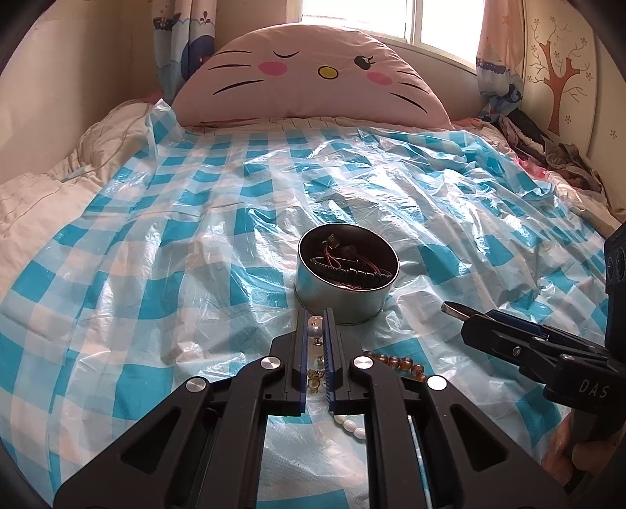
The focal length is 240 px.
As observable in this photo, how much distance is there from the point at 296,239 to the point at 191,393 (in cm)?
24.7

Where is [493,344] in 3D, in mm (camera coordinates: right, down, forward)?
(100, 49, 97)

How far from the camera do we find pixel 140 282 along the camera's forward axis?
22.7 cm

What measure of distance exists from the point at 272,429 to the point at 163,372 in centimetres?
10.5

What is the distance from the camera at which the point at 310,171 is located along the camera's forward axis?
1.544 feet

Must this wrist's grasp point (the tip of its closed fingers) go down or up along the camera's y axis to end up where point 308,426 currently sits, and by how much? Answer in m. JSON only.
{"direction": "down", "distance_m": 0.082}

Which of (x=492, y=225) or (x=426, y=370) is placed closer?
(x=426, y=370)

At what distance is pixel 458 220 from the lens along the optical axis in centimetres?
33.4

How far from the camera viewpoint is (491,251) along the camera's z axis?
0.273 m

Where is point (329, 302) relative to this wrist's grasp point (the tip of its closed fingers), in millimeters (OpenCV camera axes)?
(16, 6, 74)

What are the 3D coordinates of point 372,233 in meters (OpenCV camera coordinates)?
(0.066, -0.024, 0.255)

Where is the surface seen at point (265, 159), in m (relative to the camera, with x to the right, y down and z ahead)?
(-0.106, -0.225, 0.529)

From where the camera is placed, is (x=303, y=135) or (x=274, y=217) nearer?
(x=274, y=217)

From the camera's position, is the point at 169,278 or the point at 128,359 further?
the point at 169,278

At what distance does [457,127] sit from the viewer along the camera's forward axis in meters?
0.885

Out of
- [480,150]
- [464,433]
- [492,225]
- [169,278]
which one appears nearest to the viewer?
[464,433]

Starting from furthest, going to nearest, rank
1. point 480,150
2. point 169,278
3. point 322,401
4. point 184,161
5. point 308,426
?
1. point 480,150
2. point 184,161
3. point 169,278
4. point 322,401
5. point 308,426

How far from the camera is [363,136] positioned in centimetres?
68.2

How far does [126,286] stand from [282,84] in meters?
0.802

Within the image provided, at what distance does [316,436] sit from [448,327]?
158mm

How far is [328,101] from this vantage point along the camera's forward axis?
0.742m

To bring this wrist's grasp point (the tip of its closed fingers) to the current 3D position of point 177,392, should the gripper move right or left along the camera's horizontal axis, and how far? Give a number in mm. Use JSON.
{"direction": "left", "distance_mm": 43}

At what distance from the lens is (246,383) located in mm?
68

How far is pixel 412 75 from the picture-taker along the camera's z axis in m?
0.727

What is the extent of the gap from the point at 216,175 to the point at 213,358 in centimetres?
41.3

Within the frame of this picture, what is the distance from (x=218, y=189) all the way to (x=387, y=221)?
28.9 centimetres

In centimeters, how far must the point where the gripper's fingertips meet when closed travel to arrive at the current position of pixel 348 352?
4.8
